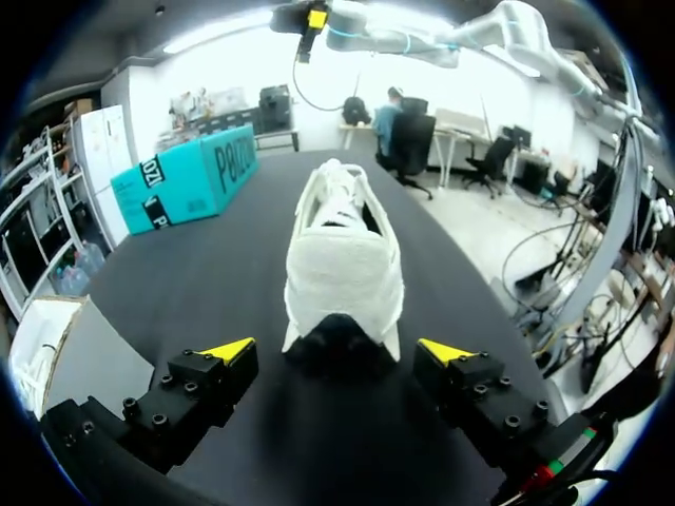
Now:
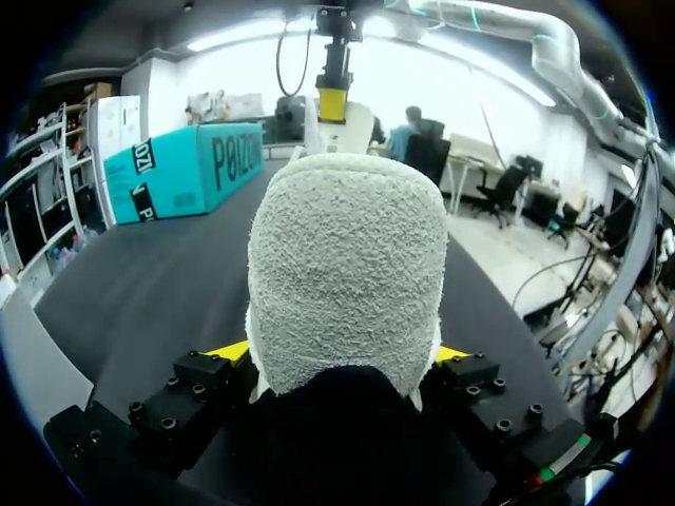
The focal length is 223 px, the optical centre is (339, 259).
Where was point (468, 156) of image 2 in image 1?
[455, 129]
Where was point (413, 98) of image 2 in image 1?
[395, 80]
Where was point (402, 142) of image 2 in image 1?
[387, 122]
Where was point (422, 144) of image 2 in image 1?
[407, 122]
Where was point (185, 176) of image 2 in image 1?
[195, 185]
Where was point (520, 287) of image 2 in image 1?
[510, 253]
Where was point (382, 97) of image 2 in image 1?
[364, 78]
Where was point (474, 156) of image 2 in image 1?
[460, 129]
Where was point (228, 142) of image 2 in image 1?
[227, 149]
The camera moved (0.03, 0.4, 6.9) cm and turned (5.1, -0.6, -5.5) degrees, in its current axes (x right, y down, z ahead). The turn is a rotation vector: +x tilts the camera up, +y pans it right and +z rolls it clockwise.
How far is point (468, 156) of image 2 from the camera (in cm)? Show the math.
In image 1: (455, 129)
Lens distortion: too large to triangulate
Estimated depth ≈ 272.9 cm
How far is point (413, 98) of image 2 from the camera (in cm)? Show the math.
In image 1: (395, 80)
Lens distortion: too large to triangulate
Estimated depth ≈ 246.1 cm
